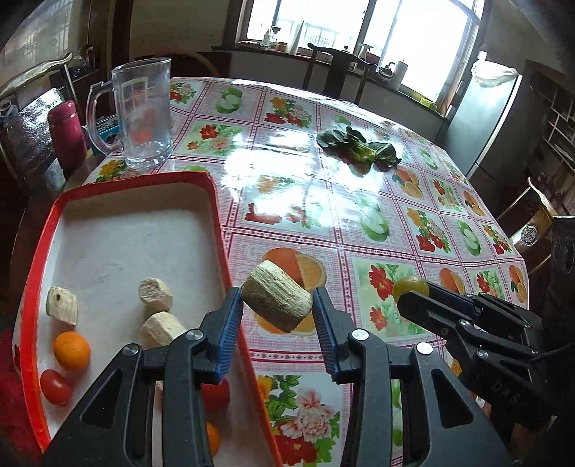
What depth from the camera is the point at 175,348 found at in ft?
0.226

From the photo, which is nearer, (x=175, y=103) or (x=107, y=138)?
(x=107, y=138)

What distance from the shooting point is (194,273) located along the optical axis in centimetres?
18.8

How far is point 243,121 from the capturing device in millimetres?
369

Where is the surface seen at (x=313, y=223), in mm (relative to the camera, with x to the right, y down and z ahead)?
(44, -14, 259)

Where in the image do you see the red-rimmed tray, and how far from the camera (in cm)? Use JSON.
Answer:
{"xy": [216, 216], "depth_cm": 20.4}

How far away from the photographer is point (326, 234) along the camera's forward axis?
252mm

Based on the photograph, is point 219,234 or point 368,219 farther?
point 368,219

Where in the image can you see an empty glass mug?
[142, 111]

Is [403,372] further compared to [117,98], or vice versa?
[117,98]

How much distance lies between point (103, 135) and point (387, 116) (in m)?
1.732

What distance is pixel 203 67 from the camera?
118.4 cm

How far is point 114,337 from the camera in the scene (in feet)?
0.434

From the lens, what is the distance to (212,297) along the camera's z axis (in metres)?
0.178

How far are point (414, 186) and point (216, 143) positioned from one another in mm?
384

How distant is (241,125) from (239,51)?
4.366ft

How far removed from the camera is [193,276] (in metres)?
0.186

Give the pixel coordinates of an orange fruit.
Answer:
[72, 350]

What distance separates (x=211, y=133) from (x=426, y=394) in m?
0.406

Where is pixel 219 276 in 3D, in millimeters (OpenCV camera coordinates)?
(-50, 36, 187)
